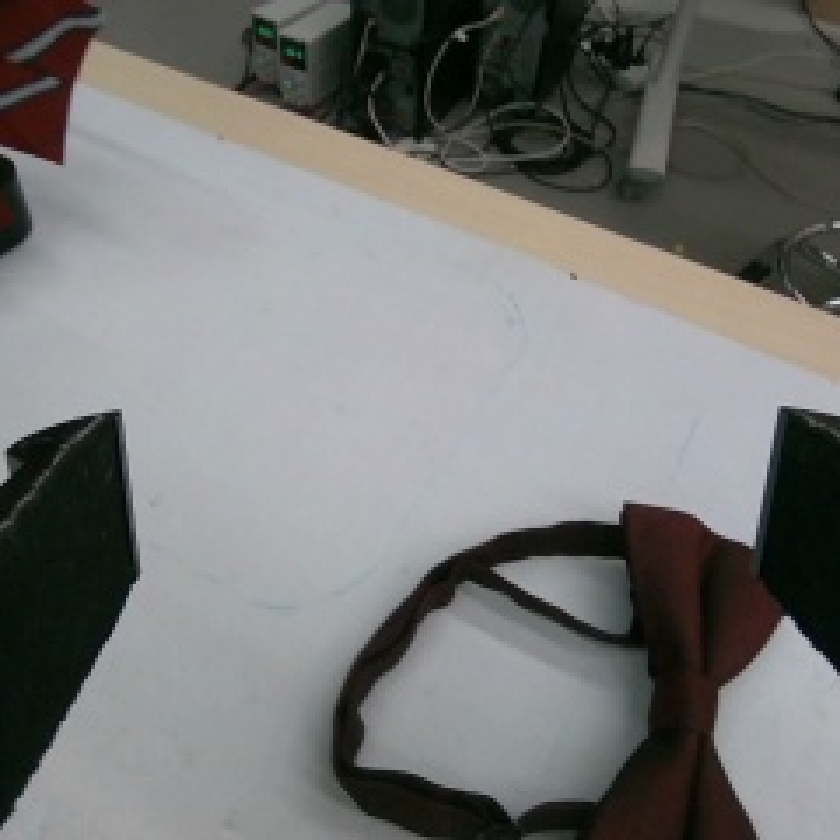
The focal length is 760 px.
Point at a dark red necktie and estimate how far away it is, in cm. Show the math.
Pixel: (705, 607)
Endpoints: (356, 666), (734, 674)
Apparent size = √((734 − 356)² + (674 − 666)²) = 378 px
Actual size ≈ 10.3 cm
Depth = focal length × actual size ÷ apparent size = 760 × 10.3 ÷ 378 = 20.7 cm
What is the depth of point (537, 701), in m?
0.219
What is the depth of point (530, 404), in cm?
29.1
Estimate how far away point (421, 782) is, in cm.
19.9
